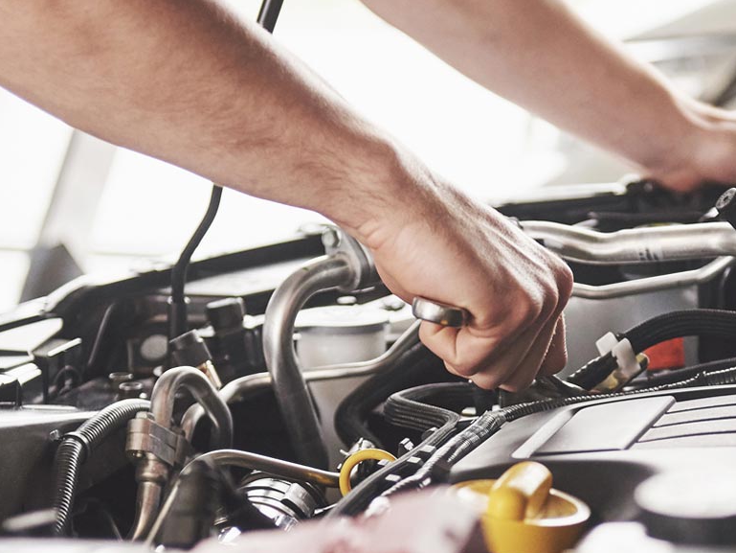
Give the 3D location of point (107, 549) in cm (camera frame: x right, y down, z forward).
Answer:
(-10, 11, 47)

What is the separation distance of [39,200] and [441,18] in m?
7.70

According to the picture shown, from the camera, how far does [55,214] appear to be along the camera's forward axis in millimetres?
3580

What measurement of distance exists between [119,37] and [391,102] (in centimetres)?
765

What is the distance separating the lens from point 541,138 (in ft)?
8.93

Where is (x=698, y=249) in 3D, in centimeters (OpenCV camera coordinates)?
(26, -2, 87)

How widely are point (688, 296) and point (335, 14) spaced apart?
27.9ft

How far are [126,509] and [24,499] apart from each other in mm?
124

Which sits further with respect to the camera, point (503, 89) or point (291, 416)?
point (503, 89)

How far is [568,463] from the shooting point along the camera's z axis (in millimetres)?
574

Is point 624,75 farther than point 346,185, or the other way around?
point 624,75

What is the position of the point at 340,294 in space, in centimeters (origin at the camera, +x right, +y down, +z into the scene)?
(-3, 2, 120)

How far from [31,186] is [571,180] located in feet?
22.7

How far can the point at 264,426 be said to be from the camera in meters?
0.98

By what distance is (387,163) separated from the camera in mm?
741

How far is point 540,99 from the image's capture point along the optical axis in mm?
1422

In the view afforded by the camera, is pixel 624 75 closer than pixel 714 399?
No

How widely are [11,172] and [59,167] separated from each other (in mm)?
5393

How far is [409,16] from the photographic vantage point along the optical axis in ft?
4.55

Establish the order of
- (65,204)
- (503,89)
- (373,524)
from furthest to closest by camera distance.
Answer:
(65,204) > (503,89) > (373,524)

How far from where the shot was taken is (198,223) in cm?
108

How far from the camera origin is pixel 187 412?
0.81m

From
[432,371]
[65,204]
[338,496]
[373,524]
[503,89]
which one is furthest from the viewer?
[65,204]
